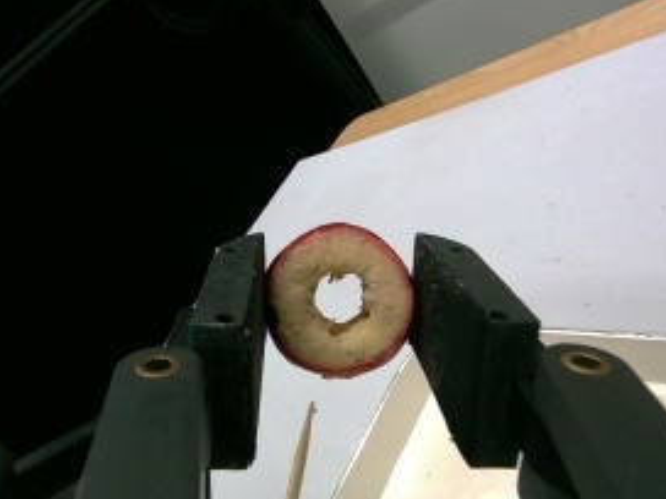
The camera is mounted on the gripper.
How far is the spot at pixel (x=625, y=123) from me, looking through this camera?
294 mm
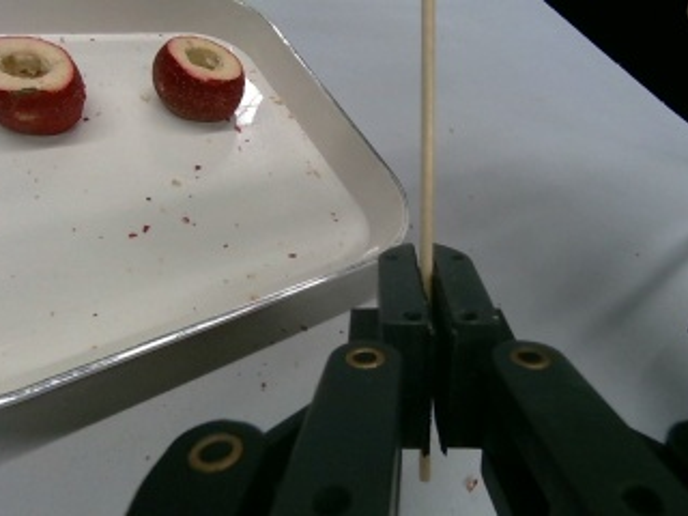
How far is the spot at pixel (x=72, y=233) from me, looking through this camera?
136 mm
